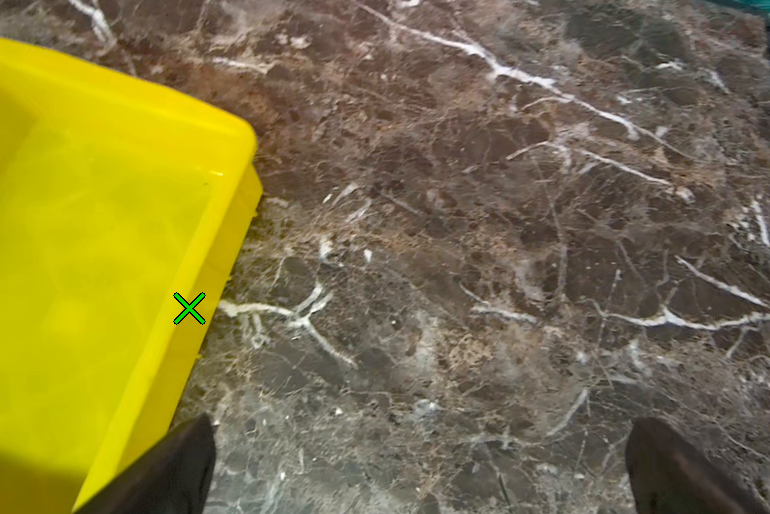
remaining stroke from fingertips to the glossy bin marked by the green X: 10.1 cm
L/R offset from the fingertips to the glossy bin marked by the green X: 11.7 cm to the left
